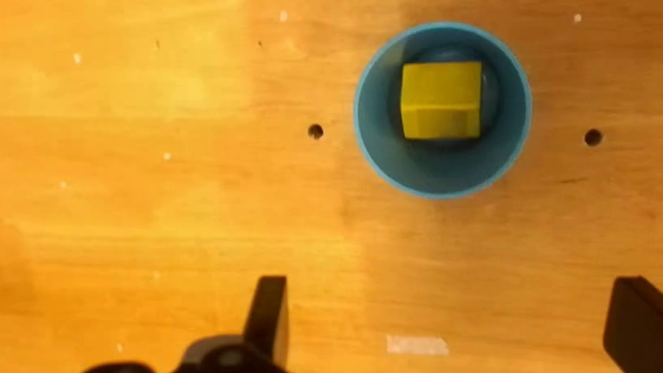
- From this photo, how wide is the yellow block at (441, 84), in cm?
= 4.3
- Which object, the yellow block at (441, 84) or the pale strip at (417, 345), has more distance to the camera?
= pale strip
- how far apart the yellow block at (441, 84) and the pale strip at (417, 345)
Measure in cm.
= 18.2
